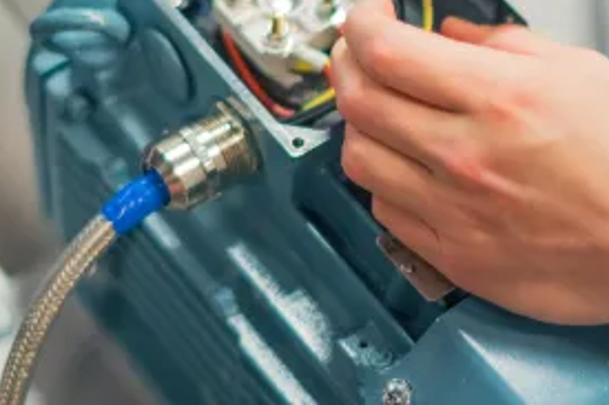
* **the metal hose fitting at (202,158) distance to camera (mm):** 630
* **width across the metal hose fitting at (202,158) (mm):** 26
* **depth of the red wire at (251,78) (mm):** 662
